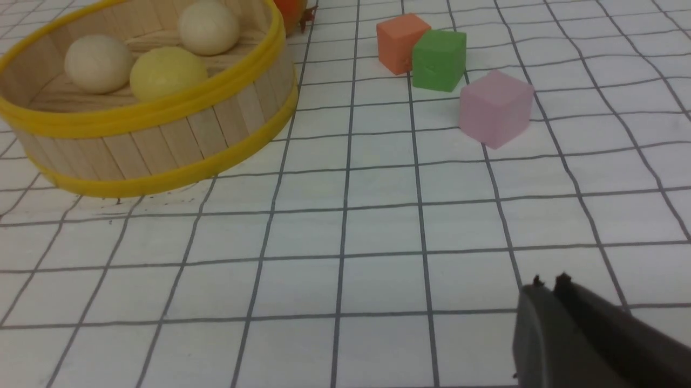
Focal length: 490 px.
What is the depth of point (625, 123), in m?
0.34
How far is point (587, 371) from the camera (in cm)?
8.2
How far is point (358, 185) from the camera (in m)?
0.33
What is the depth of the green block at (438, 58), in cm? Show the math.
True size ≈ 4.7 cm
Edge pixels: (436, 90), (441, 31)
Size in pixels = √((441 − 436)² + (90 − 31)²) = 59 px
Distance = focal length × true size / size in pixels = 490 × 4.7 / 59 = 39.0 cm
